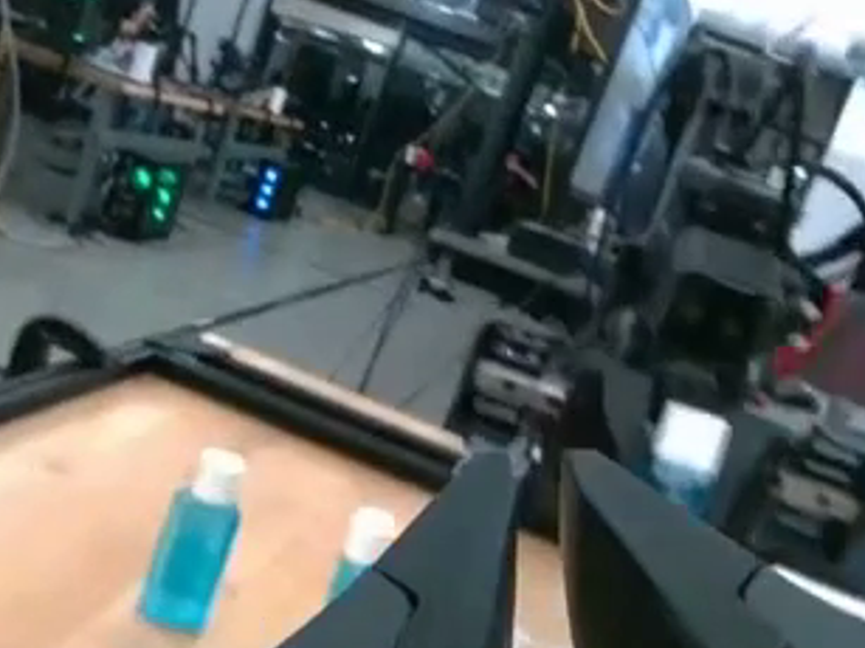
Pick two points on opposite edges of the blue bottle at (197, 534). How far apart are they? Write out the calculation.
Physical size ~ 9.4 cm
Edge pixels: (168, 628), (224, 450)
Apparent size = sqrt((224 - 168)**2 + (628 - 450)**2) = 187 px
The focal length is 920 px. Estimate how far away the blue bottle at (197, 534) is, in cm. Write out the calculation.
Depth = focal length * physical size / apparent size = 920 * 9.4 / 187 = 46.2 cm
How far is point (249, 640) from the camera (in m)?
0.470
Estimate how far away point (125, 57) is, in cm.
495.4
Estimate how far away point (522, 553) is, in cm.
70.2
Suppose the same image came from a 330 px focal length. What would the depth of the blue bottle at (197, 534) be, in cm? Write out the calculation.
Depth = focal length * physical size / apparent size = 330 * 9.4 / 187 = 16.6 cm
